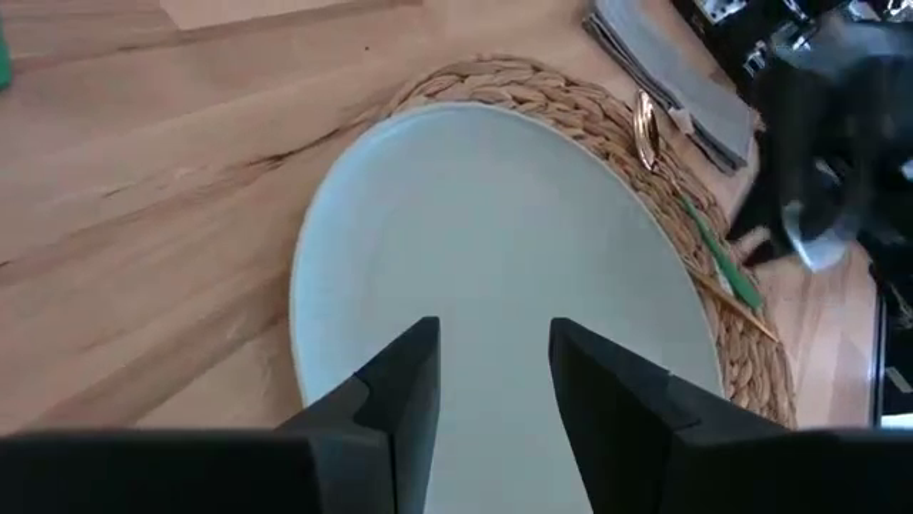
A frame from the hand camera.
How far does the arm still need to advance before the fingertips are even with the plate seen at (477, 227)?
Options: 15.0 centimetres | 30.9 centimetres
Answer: 15.0 centimetres
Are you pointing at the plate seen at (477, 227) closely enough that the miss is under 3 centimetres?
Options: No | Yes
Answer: Yes
